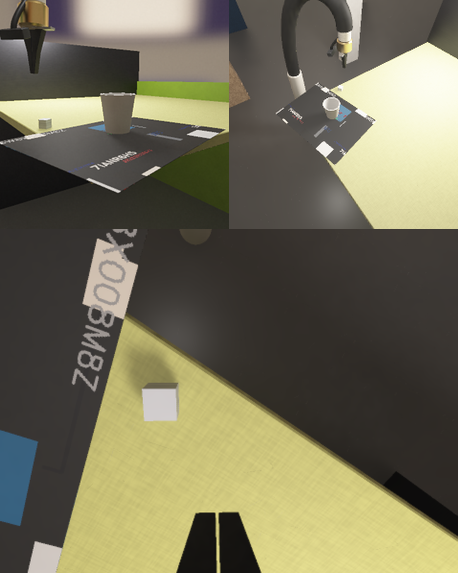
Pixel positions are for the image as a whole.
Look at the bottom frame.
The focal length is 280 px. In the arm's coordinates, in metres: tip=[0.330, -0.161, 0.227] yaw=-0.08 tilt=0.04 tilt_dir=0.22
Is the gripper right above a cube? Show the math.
Cube: pixel (161, 401)
Going straight down, the gripper lands at: (208, 409)
Offset right in the image ≈ -0.033 m
Offset up in the image ≈ 0.014 m
Image right, in the arm's axes = (cos(yaw), sin(yaw)) = (cos(-0.08), sin(-0.08)) = (0.997, -0.080)
Image up, in the arm's axes = (-sin(yaw), cos(yaw)) = (0.080, 0.997)
Move = offset right · image right + offset up · image up = -0.033 · (0.997, -0.080) + 0.014 · (0.080, 0.997) = (-0.032, 0.017) m
Goal = tip + move = (0.330, -0.161) + (-0.032, 0.017) = (0.298, -0.144) m
Distance to move = √((-0.032)² + 0.017²) = 0.036 m
Lined up (within 0.02 m)? 0.036 ≥ 0.02, so no
